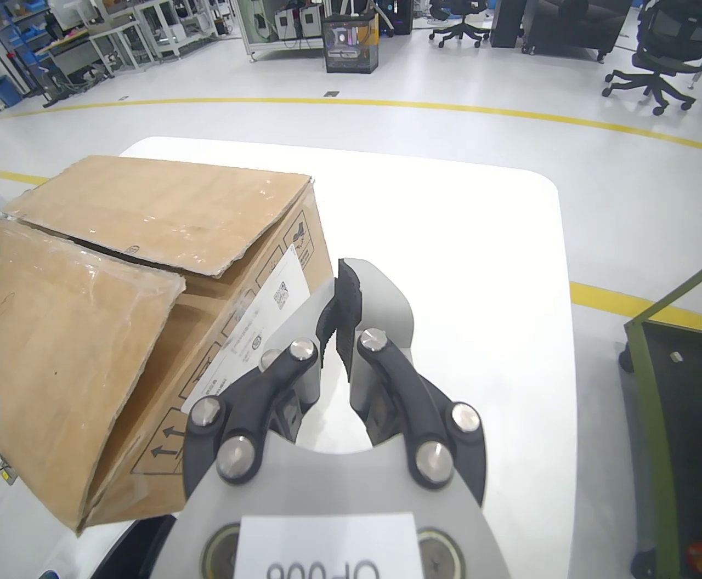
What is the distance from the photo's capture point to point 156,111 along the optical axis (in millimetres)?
2465

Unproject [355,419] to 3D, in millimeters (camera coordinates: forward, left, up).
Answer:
(260, -14, -141)

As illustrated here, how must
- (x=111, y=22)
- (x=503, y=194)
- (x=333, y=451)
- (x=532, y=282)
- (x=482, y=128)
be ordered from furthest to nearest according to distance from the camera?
(x=111, y=22) → (x=482, y=128) → (x=503, y=194) → (x=532, y=282) → (x=333, y=451)

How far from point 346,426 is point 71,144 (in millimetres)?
3603

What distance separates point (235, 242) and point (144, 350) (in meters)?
0.08

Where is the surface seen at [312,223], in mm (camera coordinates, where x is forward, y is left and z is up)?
(240, 27, 50)

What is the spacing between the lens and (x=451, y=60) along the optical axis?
240.0cm

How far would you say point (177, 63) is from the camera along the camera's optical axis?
3.44 m

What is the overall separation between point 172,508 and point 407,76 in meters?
2.93

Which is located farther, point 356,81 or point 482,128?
point 356,81

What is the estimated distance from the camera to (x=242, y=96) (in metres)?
2.38

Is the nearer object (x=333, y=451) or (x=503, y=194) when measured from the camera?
(x=333, y=451)

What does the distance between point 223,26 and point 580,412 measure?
20.016 ft

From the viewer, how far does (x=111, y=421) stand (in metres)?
0.12

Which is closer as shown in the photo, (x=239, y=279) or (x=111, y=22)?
(x=239, y=279)

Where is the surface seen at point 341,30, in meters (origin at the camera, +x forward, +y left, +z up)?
(2.224, -0.006, 2.205)

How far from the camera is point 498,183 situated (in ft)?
1.40

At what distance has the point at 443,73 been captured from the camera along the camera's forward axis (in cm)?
222.6

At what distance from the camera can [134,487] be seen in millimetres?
125

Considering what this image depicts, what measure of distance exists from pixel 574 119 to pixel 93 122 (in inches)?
170.18

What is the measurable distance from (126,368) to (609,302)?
136.0 centimetres

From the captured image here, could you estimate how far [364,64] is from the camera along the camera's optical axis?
7.636ft

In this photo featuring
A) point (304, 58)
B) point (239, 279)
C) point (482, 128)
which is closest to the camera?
point (239, 279)
